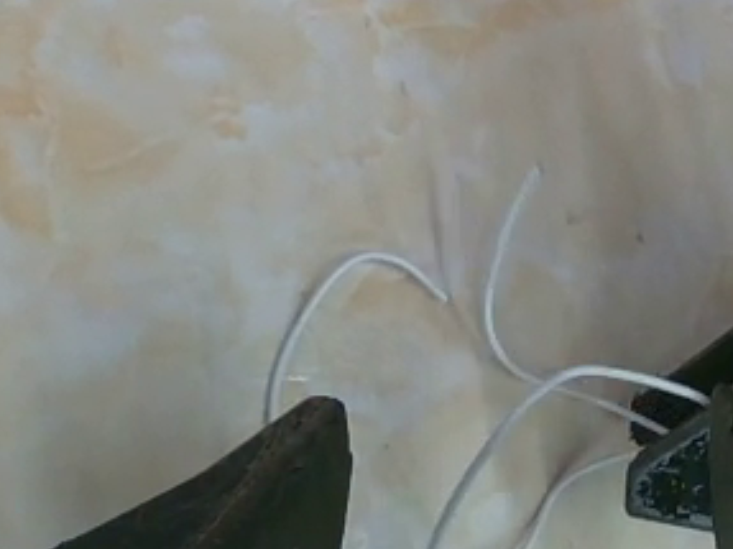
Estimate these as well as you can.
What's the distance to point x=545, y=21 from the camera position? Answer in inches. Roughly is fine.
10 inches.
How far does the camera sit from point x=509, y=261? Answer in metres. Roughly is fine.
0.24 metres.
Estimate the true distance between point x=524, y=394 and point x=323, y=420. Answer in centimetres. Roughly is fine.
11 centimetres
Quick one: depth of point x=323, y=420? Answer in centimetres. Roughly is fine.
Roughly 13 centimetres.
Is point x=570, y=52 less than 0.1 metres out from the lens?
No.
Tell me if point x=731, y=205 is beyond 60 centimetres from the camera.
No.
